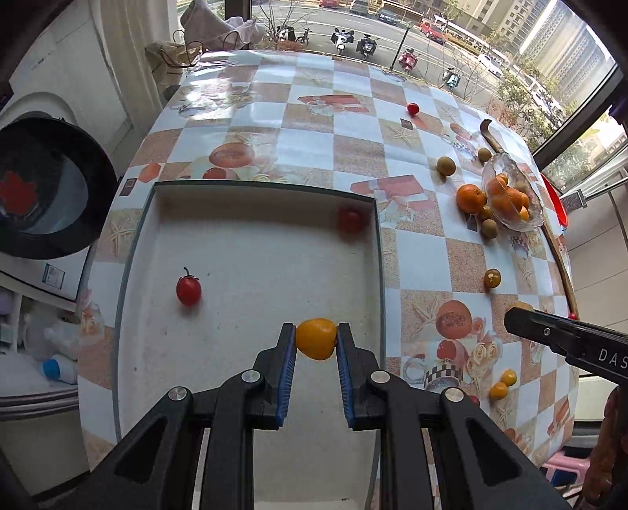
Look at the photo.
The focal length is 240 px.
Guess how far the point at (348, 228) is from the lens. Use centimetres. Leave out the unit.
22.0

Estimate the real-world distance between the point at (414, 195) and the white tray at (255, 251). Use centimetres. Leave out the unit.
19.0

What is the distance between the camera and the white tray at (255, 251) (centimetres)? Leave out the unit.
20.7

For this image, determine the depth of the point at (336, 283). Use centimetres. Leave out the unit.
21.0

